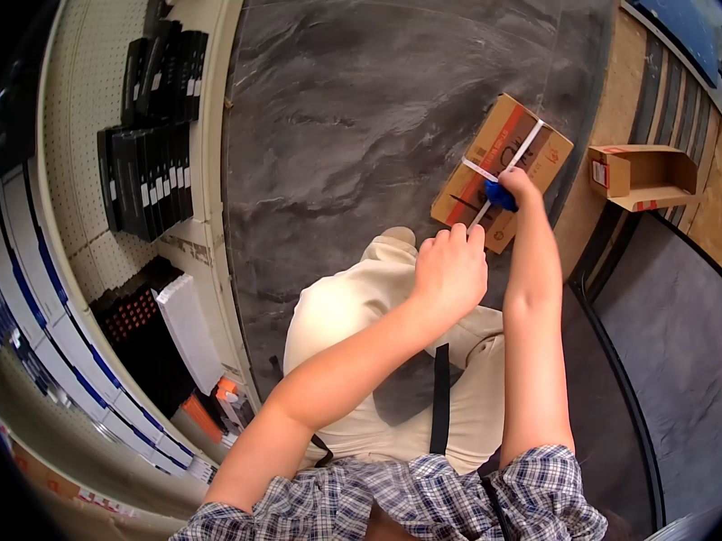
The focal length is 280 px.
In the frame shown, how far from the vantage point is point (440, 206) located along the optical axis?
1.999 ft

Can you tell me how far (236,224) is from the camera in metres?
0.857

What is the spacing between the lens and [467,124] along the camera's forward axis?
0.541 m

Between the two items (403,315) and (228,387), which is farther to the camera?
(228,387)

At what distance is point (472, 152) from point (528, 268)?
32.5 centimetres

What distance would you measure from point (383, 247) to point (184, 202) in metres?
0.590

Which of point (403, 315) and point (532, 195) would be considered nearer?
point (403, 315)

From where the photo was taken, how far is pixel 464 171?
0.544 m

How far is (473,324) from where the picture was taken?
1.799ft

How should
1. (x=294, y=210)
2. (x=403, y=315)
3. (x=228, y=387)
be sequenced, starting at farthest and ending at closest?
1. (x=228, y=387)
2. (x=294, y=210)
3. (x=403, y=315)

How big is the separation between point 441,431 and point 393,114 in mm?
677

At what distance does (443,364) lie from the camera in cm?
53.4

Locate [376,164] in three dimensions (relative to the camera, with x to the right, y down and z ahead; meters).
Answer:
(0.035, -0.260, 0.645)

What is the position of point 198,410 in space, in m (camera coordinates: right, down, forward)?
(-0.919, 0.780, 1.201)

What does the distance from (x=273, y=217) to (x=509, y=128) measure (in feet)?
2.221

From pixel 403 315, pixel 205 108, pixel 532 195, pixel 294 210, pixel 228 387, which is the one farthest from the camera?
pixel 228 387

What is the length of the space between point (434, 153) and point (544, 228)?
13.86 inches

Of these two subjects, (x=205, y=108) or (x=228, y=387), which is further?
(x=228, y=387)

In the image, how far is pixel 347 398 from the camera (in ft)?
0.910

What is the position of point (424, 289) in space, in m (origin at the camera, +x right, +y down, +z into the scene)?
(0.066, 0.020, 0.284)

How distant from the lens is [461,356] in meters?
0.548

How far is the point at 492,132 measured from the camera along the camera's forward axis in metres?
0.484

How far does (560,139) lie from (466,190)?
0.258 m
